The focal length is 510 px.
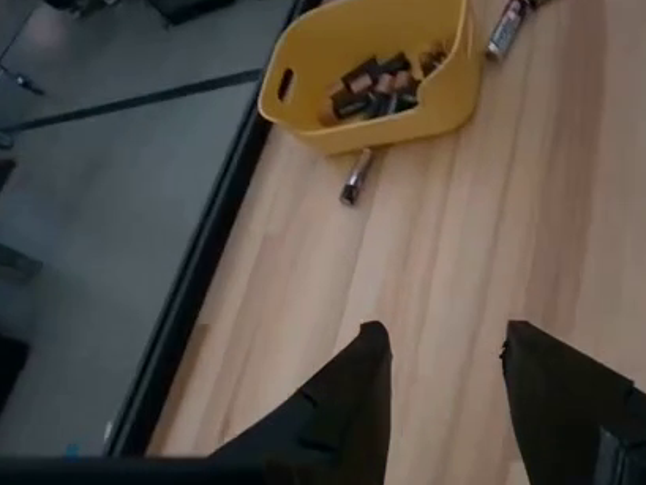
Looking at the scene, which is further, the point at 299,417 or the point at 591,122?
the point at 591,122

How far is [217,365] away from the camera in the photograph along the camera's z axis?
1.209ft

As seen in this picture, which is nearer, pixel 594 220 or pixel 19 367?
pixel 594 220

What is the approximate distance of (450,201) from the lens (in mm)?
316

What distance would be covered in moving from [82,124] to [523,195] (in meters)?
3.099

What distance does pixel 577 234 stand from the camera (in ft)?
0.845

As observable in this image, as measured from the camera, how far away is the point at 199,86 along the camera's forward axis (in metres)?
2.454

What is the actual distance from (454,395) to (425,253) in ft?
0.292

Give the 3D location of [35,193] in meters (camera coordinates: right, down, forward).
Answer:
(-1.489, -0.253, 2.896)

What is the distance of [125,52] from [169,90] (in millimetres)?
759

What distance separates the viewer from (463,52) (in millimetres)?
305

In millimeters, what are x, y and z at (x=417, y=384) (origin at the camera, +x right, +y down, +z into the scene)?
(52, 78, 273)

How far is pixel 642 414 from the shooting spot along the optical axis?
60mm

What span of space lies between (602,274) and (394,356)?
121 millimetres

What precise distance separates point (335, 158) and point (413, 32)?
0.109 metres

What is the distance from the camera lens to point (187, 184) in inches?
83.44

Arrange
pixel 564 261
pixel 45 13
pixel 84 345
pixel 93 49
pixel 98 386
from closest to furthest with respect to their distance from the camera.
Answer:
pixel 564 261, pixel 98 386, pixel 84 345, pixel 93 49, pixel 45 13

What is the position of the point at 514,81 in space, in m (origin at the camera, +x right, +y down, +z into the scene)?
(0.127, -0.108, 0.330)

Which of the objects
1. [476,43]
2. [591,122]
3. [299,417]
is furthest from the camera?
[476,43]

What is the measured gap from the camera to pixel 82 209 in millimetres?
2526

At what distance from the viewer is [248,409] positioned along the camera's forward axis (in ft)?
1.096

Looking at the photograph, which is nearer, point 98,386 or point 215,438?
point 215,438

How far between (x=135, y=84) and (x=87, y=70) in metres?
0.694
